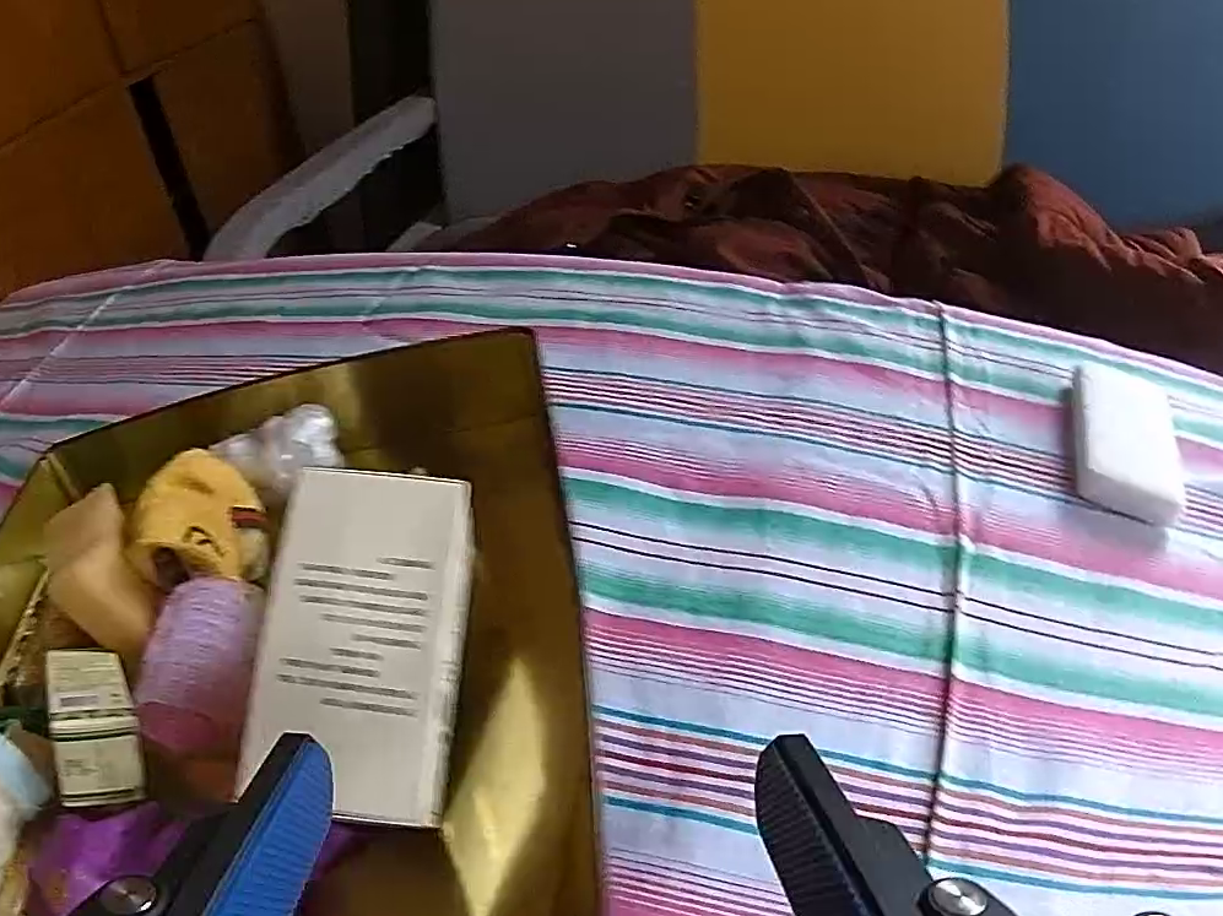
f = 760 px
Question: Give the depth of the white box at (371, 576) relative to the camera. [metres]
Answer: Approximately 0.202 metres.

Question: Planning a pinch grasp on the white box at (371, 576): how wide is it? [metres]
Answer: I'd put it at 0.055 metres.

